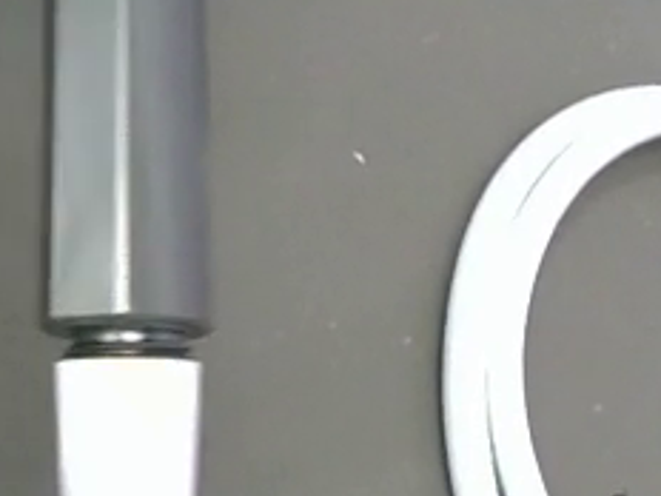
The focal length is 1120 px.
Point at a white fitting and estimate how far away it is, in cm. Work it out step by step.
Location: (126, 460)
Edges: (58, 454), (198, 454)
Size in the image = 198 - 58 = 140 px
Actual size ≈ 2.1 cm
Depth = focal length * actual size / size in the image = 1120 * 2.1 / 140 = 16.8 cm
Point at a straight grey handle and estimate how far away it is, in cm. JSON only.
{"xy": [126, 4], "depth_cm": 16.6}
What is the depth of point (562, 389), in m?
0.391
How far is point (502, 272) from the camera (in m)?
0.372
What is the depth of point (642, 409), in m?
0.406
